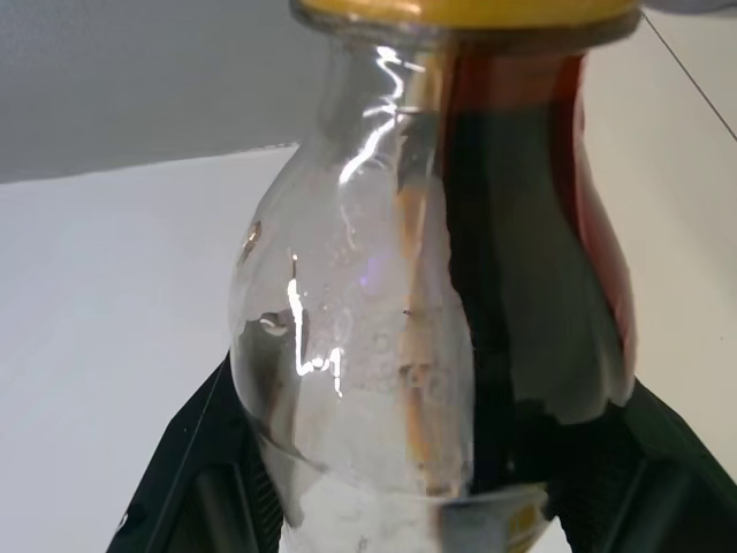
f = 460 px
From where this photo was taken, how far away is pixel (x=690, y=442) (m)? 0.068 metres
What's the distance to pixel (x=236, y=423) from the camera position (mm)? 67 millimetres
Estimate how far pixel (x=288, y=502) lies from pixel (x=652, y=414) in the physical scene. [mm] 59 millimetres
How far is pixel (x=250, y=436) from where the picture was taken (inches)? 2.6 inches
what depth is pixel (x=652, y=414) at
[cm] 7.2 centimetres
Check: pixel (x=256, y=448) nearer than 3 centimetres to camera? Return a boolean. false
